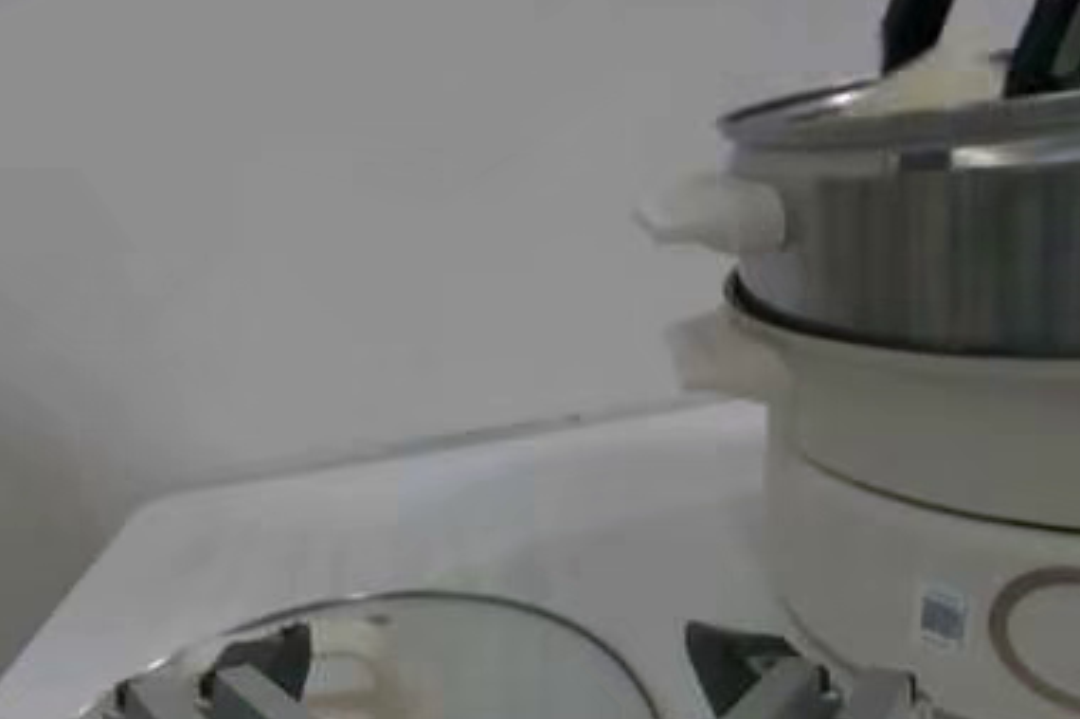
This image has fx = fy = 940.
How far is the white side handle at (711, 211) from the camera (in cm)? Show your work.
Physical size: about 5.3 cm
Endpoints: (651, 200), (785, 226)
Size in pixels = sqrt((785 - 651)^2 + (226 - 200)^2) = 136 px
Distance = focal length * physical size / size in pixels = 940 * 5.3 / 136 = 36.6 cm
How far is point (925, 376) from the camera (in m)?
0.293
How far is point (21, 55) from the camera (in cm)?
63.3
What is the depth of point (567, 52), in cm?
62.8
